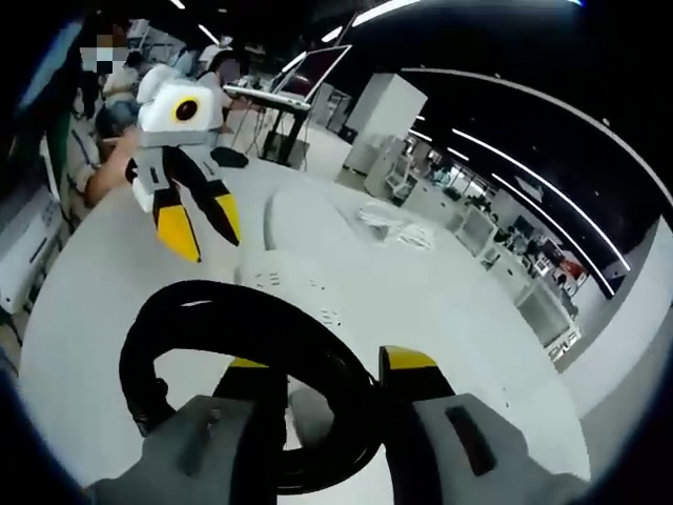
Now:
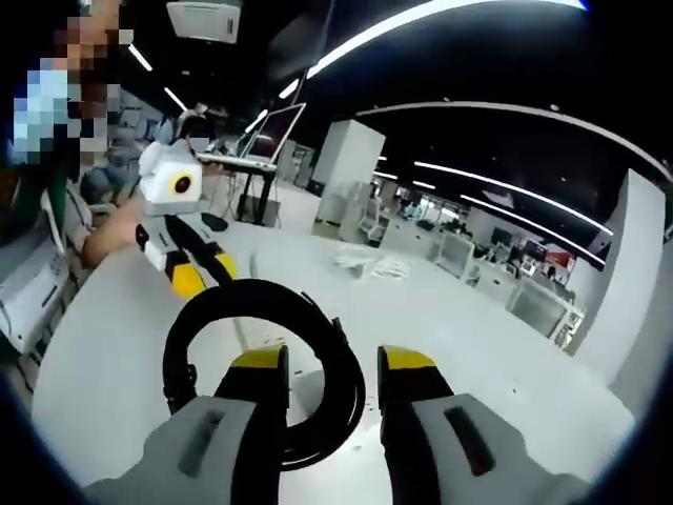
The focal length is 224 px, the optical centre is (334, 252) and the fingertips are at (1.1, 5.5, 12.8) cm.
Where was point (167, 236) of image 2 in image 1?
[161, 171]
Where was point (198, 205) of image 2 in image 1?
[216, 138]
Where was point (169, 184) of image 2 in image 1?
[169, 110]
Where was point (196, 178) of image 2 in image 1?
[204, 103]
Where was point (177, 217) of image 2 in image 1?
[179, 149]
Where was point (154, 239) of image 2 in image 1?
[143, 174]
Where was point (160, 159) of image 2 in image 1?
[163, 82]
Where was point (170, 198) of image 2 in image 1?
[170, 126]
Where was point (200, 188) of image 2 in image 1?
[210, 117]
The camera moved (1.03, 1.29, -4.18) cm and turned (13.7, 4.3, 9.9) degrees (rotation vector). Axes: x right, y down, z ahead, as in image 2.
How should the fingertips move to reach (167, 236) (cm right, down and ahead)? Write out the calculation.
In image 1: (161, 171)
Lens distortion: too large to triangulate
Depth by eye ≈ 18.4 cm
Right of the camera ≈ -17.3 cm
Down from the camera ≈ -1.7 cm
Offset = (right, down, depth) − fingertips = (-17.3, -1.7, 18.4) − (1.1, 5.5, 12.8) = (-18.4, -7.2, 5.6) cm
Between the fingers? no
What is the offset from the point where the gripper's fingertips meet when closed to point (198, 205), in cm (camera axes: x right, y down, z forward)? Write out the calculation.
In image 1: (216, 138)
Lens distortion: too large to triangulate
Depth by eye ≈ 23.8 cm
Right of the camera ≈ -17.1 cm
Down from the camera ≈ -5.9 cm
Offset = (right, down, depth) − fingertips = (-17.1, -5.9, 23.8) − (1.1, 5.5, 12.8) = (-18.2, -11.4, 11.0) cm
Between the fingers? no
